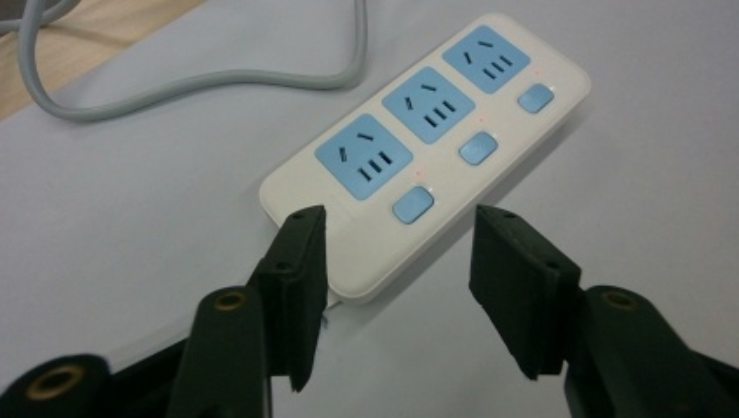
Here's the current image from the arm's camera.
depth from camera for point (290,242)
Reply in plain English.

The camera is 8.5cm from point (290,242).

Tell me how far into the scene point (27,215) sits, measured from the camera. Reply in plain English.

Close to 20.0cm.

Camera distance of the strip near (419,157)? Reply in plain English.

Close to 17.5cm.

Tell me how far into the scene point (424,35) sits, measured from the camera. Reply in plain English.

I'd say 24.1cm.

